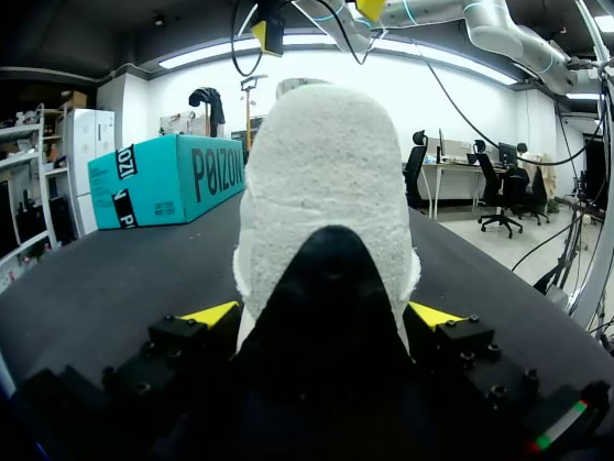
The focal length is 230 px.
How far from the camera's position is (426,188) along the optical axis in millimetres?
2932

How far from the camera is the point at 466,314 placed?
4.75 inches

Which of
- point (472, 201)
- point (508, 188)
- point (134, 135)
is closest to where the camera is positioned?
point (508, 188)

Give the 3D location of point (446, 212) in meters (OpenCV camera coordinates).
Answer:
(2.106, -0.263, 3.066)

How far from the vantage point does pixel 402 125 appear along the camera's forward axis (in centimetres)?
284.5

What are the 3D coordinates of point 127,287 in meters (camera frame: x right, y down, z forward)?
(-0.173, 0.055, 0.168)

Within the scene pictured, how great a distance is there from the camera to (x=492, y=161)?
2.855 m

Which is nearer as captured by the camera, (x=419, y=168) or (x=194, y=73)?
(x=419, y=168)

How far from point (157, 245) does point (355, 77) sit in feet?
10.930

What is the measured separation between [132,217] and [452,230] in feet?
9.352

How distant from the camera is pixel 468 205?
3.255 meters

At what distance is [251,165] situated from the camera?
70 mm

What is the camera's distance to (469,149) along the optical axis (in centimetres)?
288.1

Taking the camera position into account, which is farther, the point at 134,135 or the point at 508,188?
the point at 134,135

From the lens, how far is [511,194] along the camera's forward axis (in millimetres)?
1840

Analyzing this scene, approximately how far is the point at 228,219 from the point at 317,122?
1.137 feet

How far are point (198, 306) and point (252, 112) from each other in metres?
3.008

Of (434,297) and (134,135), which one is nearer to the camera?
(434,297)

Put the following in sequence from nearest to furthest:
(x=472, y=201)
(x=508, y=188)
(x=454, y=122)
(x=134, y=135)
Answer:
(x=508, y=188), (x=134, y=135), (x=454, y=122), (x=472, y=201)

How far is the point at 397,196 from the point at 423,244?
0.195 metres

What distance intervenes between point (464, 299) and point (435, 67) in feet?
12.628

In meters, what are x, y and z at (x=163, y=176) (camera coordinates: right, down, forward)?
(-0.249, -0.091, 0.338)

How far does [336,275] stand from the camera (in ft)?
0.214
